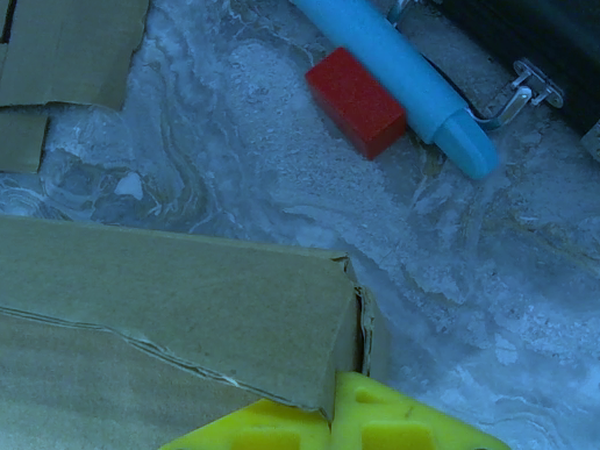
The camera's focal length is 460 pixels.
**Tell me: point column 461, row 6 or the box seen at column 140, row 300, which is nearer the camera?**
The box seen at column 140, row 300

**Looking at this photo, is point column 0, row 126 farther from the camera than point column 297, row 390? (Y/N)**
Y

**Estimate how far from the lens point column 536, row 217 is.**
25.2 centimetres

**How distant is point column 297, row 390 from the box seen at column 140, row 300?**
3.9 centimetres

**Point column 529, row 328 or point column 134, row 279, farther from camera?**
Point column 529, row 328

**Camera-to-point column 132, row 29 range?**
33.8 centimetres

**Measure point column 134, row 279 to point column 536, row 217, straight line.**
23.0 centimetres

